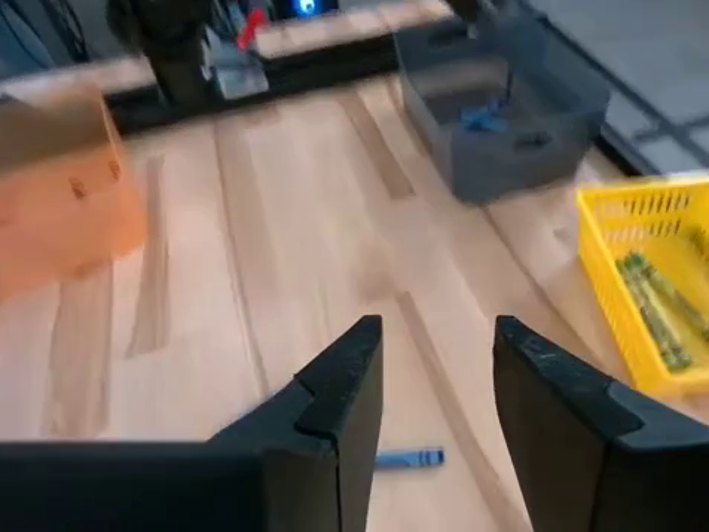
Where would the grey bin near (491,162) land, bottom or top, once the image is given a quarter-turn counterclockwise?

Top.

For someone facing the lens head-on, which arm, left or right, would have to reach across their body to touch the grey bin near (491,162)?

Right.

